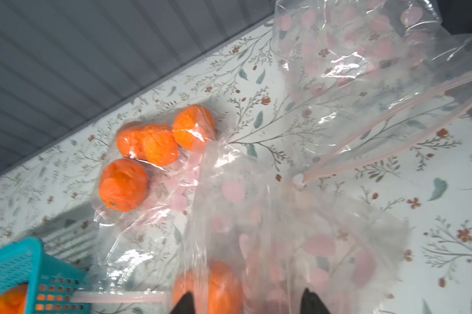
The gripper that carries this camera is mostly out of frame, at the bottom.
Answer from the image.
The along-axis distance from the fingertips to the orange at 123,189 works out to 10.0in.
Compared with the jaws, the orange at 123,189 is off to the left.
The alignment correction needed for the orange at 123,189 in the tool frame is 7.8in to the left and 4.1in down.
